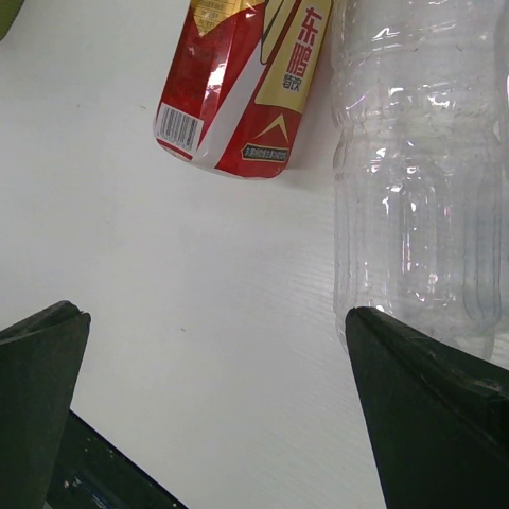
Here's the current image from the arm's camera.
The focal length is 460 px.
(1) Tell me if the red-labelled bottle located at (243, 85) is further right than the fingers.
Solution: yes
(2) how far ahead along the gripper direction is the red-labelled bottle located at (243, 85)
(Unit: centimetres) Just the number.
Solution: 11.0
